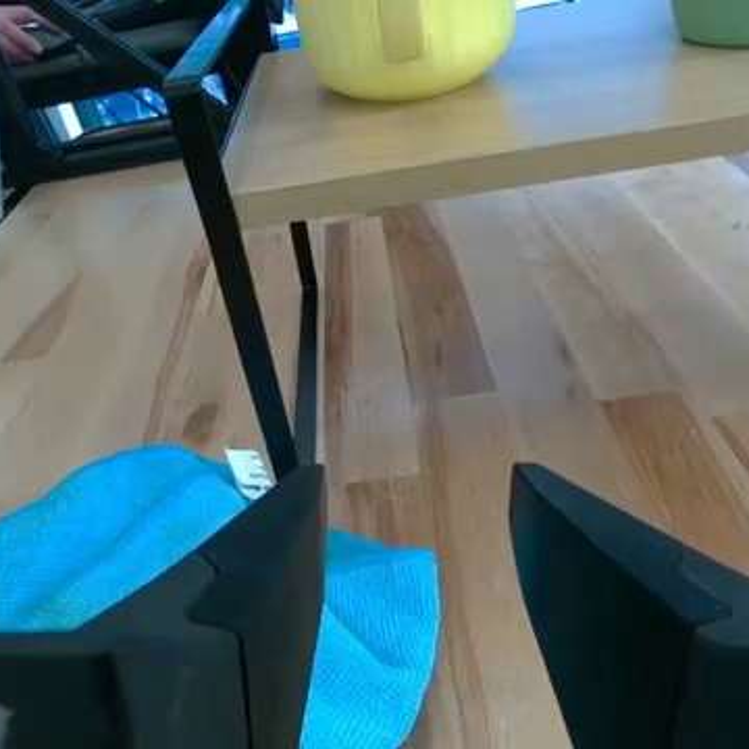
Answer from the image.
tool-frame move to the yellow mug: Left by 0.001 meters, up by 0.078 meters, forward by 0.141 meters.
